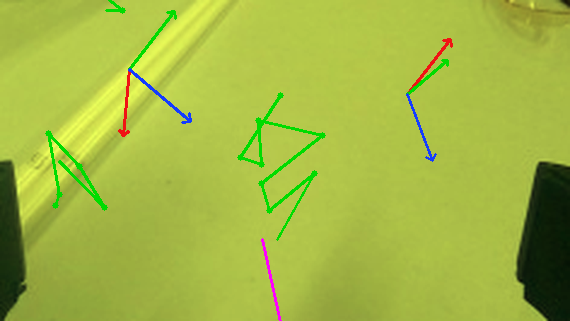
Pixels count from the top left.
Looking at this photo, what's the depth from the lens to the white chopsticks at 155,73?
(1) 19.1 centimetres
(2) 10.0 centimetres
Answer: 1
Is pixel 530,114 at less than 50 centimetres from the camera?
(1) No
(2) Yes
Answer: 2
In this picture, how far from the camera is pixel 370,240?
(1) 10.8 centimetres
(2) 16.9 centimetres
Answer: 2
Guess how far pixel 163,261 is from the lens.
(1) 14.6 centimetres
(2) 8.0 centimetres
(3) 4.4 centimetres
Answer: 1
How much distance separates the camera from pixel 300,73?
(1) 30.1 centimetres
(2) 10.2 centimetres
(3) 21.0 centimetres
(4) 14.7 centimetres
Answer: 3
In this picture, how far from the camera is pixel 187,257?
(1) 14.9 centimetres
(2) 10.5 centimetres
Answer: 1
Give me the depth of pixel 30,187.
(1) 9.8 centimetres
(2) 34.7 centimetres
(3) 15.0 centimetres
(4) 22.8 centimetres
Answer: 3
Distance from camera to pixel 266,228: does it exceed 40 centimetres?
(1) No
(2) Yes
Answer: 1
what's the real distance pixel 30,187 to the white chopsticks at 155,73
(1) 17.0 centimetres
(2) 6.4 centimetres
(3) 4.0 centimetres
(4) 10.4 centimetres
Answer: 2
